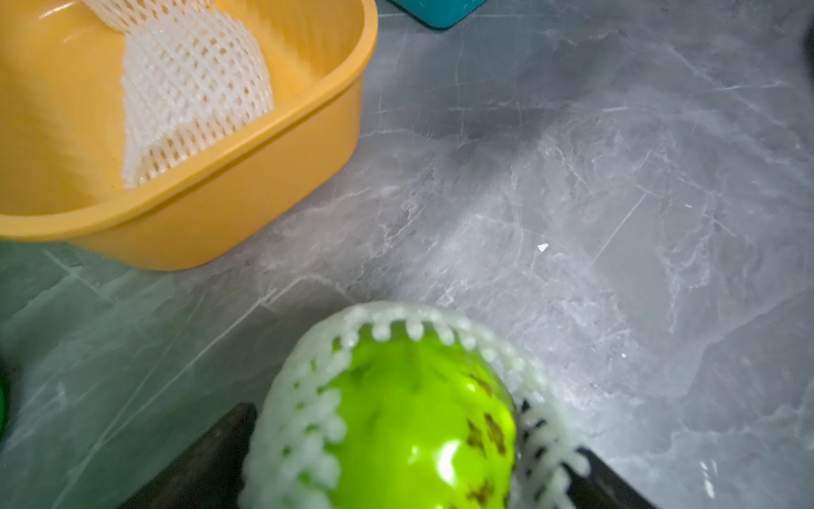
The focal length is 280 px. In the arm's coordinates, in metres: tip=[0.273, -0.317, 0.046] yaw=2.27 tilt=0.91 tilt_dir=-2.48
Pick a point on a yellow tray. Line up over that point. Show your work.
Yellow tray: at (168, 225)
Where the gripper would land: (390, 413)
Gap right in the picture ~ -0.082 m
Gap up in the picture ~ 0.058 m
Picture right, in the arm's axes = (cos(yaw), sin(yaw)) = (cos(2.27), sin(2.27)) = (-0.644, 0.765)
Picture up, in the arm's axes = (-sin(yaw), cos(yaw)) = (-0.765, -0.644)
Move = gap right * picture right + gap up * picture up = -0.082 * (-0.644, 0.765) + 0.058 * (-0.765, -0.644) = (0.008, -0.100) m
Goal = tip + move = (0.273, -0.317) + (0.008, -0.100) = (0.281, -0.417) m
Length of the move = sqrt(0.008**2 + (-0.100)**2) = 0.100 m
Lined up before moving (within 0.02 m)? 0.100 >= 0.02, so no
